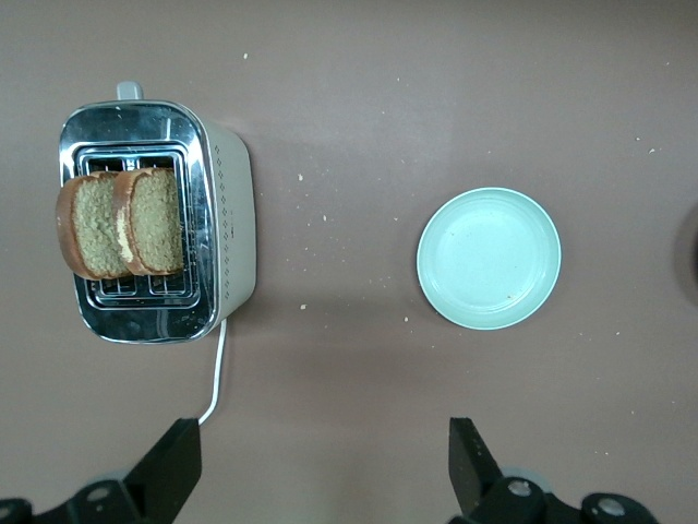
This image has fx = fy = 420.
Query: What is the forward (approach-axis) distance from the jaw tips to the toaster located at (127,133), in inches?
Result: 10.3
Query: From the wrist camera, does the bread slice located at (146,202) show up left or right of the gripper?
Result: left
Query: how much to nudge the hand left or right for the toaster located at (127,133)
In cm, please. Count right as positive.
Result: -21.1
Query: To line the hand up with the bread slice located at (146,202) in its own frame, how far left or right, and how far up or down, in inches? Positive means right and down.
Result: [-7.3, -4.0]
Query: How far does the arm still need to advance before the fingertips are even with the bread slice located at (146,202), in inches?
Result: 9.7
